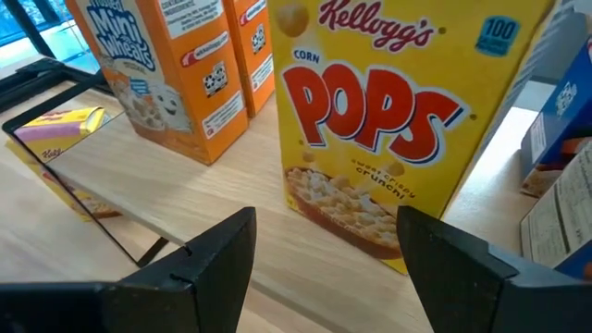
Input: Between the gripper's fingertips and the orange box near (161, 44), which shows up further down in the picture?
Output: The gripper's fingertips.
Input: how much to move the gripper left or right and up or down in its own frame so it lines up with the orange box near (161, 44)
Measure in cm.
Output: Left by 7.5 cm, up by 6.0 cm.
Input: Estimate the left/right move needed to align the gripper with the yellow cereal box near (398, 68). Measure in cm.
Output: Right by 1.6 cm.
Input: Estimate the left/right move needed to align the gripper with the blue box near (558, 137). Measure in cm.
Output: Right by 10.9 cm.
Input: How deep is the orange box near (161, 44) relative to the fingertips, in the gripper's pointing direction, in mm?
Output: Roughly 51 mm.
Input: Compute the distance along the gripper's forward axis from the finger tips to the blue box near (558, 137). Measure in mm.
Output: Roughly 39 mm.
